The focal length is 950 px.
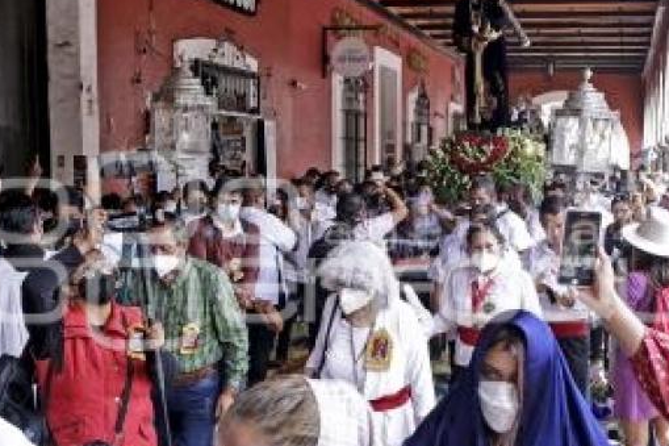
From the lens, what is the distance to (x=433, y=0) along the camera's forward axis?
674 inches

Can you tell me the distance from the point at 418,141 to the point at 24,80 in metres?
14.8

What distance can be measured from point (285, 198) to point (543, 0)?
357 inches

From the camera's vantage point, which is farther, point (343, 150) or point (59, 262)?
point (343, 150)

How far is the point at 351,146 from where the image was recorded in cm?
1685

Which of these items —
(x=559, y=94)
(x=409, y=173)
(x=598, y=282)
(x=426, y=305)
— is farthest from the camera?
(x=559, y=94)

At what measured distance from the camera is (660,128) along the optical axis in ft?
58.5

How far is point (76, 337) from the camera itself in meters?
3.30

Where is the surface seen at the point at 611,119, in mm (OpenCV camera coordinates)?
(1899, -711, 6454)

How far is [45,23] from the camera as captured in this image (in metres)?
8.24

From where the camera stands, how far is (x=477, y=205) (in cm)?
670

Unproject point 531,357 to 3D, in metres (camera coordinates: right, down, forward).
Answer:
(0.51, 0.35, 2.44)

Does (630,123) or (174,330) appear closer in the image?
(174,330)

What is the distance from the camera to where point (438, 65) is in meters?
24.8

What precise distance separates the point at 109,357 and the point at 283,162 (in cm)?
972

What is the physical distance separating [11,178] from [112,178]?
908mm

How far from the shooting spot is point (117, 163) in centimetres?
820

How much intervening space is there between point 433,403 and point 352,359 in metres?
0.39

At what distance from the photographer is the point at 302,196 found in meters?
9.38

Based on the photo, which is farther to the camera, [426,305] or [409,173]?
[409,173]

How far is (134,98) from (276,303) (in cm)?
333

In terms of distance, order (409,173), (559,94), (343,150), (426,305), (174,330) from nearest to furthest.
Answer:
(174,330)
(426,305)
(409,173)
(343,150)
(559,94)

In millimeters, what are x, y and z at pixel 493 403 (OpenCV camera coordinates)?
(420, 475, 2477)
